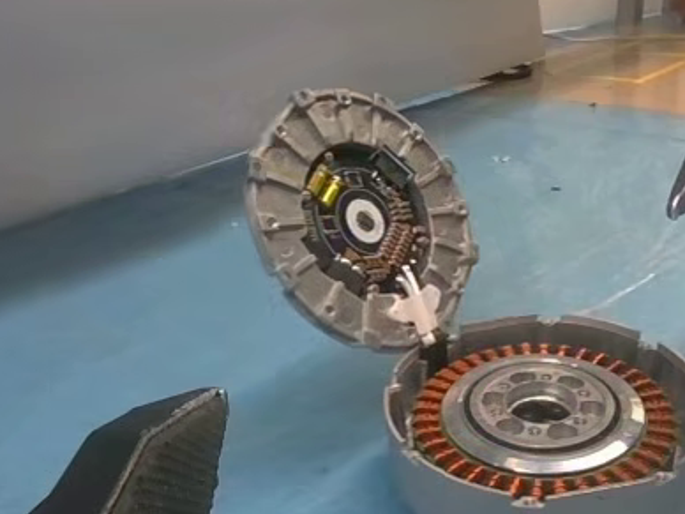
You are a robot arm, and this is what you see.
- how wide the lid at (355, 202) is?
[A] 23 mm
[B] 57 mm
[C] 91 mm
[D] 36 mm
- [C] 91 mm
